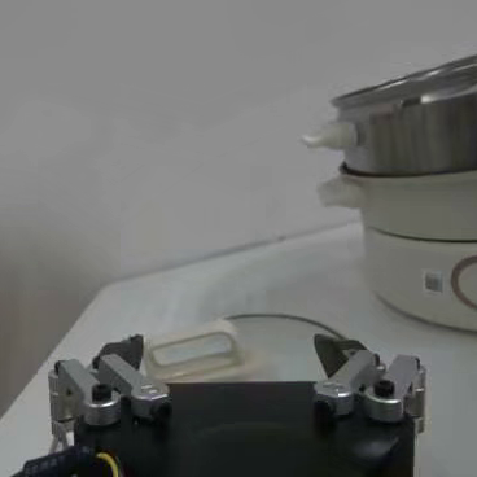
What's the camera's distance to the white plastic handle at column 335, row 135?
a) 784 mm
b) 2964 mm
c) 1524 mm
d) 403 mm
d
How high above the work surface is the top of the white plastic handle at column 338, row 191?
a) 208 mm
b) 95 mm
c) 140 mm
c
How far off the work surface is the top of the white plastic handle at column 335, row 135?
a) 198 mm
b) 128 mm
a
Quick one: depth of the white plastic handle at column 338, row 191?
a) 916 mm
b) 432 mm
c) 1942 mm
b
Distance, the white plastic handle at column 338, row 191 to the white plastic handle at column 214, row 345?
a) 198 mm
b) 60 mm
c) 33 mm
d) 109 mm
a
